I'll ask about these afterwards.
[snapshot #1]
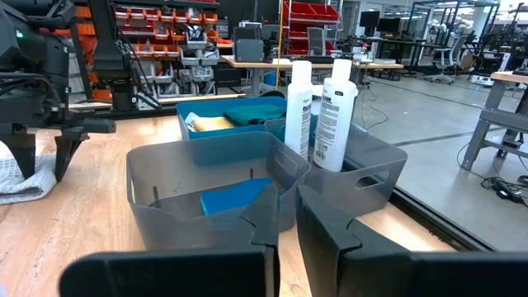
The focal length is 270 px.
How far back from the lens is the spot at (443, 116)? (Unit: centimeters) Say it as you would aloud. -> Three hundred seventy-two centimetres
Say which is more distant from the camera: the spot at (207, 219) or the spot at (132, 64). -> The spot at (132, 64)
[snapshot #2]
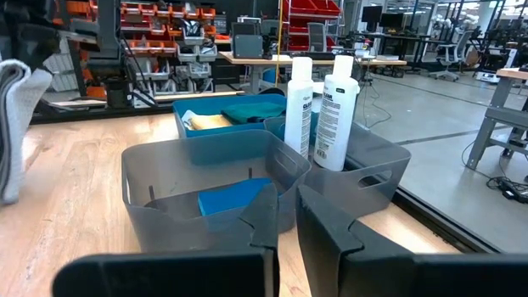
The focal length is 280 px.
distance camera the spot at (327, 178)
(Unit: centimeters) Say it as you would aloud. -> Thirty-one centimetres
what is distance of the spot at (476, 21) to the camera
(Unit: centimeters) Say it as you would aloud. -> Four hundred eighty-four centimetres
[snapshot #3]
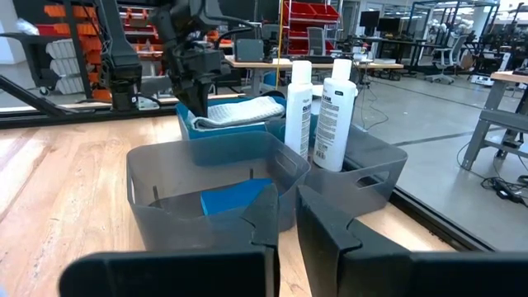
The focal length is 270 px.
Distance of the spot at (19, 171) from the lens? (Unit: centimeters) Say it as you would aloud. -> Forty-three centimetres
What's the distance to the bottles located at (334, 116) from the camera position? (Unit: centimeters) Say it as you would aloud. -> Forty-two centimetres
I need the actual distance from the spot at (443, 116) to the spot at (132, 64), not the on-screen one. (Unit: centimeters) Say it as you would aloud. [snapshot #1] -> Four hundred nineteen centimetres
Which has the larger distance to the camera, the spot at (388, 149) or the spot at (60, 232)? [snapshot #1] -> The spot at (388, 149)
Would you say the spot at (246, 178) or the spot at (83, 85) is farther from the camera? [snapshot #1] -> The spot at (83, 85)
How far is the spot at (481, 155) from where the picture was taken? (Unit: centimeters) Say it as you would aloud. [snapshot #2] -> Two hundred twenty-three centimetres
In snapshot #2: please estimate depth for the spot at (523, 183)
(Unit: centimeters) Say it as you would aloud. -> Two hundred twelve centimetres
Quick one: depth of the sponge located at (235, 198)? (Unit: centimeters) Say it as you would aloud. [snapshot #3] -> Thirty-five centimetres
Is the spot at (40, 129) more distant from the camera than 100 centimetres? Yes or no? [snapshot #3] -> No
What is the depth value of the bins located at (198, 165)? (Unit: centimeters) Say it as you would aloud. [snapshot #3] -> Thirty-eight centimetres
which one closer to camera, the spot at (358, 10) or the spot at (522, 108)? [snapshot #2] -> The spot at (522, 108)
